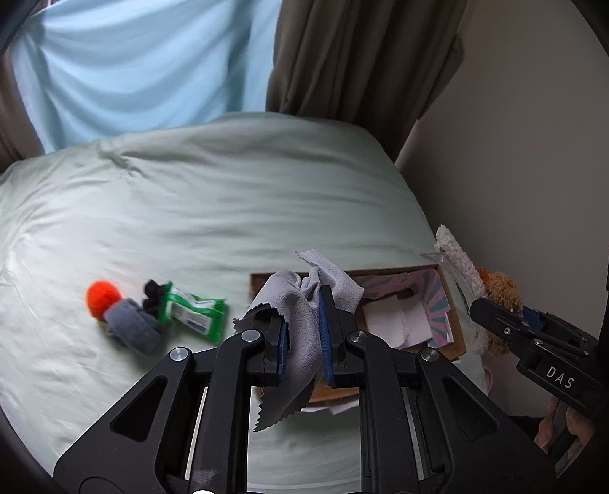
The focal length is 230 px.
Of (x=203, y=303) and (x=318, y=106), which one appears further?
(x=318, y=106)

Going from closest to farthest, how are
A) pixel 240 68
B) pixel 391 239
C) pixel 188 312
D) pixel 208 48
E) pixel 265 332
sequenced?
pixel 265 332 < pixel 188 312 < pixel 391 239 < pixel 208 48 < pixel 240 68

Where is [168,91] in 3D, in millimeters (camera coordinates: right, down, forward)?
(-520, -548, 665)

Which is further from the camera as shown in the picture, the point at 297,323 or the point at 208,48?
the point at 208,48

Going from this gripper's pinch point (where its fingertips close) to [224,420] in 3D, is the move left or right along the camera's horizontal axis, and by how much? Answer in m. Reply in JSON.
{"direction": "left", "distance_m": 0.020}

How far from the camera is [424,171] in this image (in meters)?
0.74

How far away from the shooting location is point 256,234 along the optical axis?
44.9 centimetres

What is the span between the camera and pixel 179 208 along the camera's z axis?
449mm

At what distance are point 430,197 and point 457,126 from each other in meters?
0.27

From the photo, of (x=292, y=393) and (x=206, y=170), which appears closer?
(x=292, y=393)

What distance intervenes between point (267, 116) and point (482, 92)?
0.66 metres

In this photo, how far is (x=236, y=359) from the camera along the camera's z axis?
0.07 metres

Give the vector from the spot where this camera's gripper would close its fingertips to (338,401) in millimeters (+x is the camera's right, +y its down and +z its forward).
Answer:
(43, 176, 105)

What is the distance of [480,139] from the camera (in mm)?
497

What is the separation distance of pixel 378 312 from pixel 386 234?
0.611ft

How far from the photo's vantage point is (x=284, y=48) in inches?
19.49

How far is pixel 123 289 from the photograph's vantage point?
330mm

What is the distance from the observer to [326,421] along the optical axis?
0.918 feet

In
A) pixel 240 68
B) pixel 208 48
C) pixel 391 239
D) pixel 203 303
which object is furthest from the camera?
pixel 240 68

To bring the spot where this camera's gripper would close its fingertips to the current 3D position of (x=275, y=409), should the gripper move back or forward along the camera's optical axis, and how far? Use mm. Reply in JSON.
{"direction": "back", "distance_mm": 40}

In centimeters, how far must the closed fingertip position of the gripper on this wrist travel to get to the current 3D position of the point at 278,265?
29.7

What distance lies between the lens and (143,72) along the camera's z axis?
556 mm

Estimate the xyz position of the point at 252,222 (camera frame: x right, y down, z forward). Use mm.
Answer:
(-103, -22, 462)

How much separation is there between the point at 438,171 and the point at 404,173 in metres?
0.18

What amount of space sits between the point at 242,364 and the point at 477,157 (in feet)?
2.44

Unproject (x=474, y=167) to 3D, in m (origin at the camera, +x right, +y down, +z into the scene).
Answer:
(0.501, -0.195, 0.540)

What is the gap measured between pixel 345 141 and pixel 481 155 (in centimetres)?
41.5
